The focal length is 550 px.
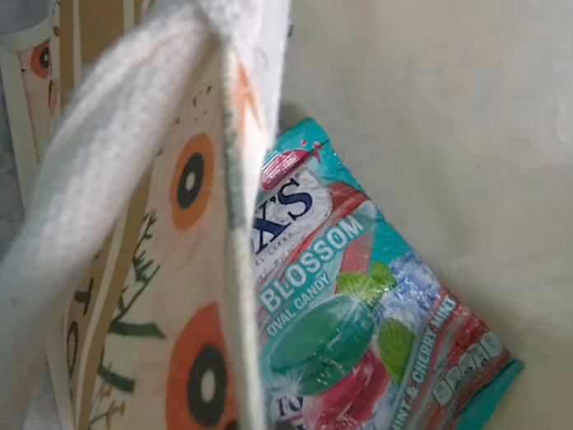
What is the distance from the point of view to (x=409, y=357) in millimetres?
275

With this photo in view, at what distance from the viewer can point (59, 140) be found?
10.0 centimetres

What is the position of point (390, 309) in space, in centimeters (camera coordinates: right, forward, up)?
(4.8, 27.7, -4.0)

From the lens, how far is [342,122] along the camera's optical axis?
1.013 ft

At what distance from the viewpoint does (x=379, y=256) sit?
282mm

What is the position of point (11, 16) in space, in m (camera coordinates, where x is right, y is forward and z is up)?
(-0.181, 0.339, 0.122)

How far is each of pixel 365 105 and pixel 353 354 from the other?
0.12 meters

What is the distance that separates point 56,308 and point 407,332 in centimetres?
19.3

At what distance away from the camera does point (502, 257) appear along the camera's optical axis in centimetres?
28.9

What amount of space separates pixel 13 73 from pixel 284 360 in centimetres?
22.8

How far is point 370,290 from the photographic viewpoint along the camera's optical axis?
0.907ft

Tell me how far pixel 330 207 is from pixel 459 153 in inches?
2.71

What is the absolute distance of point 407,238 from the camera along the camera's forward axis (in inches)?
12.15

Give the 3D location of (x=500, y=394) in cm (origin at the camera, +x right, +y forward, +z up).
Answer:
(10.2, 29.0, -7.8)

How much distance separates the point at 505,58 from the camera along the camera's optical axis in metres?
0.24

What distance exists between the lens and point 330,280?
275 mm
